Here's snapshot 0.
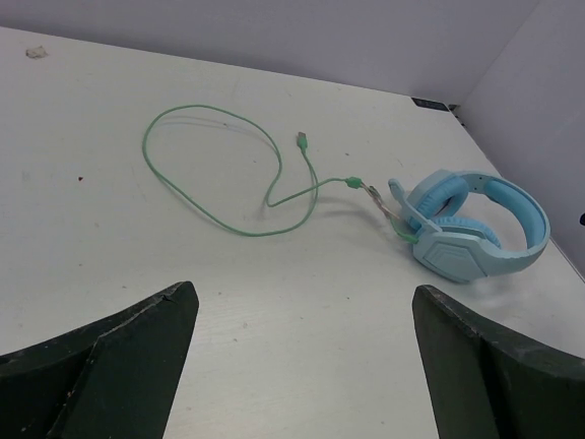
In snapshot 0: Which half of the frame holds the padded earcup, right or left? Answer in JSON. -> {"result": "right"}
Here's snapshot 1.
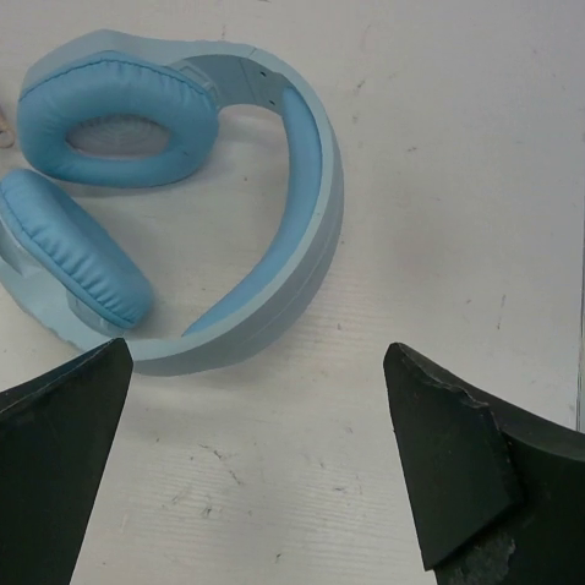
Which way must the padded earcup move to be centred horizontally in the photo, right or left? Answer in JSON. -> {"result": "right"}
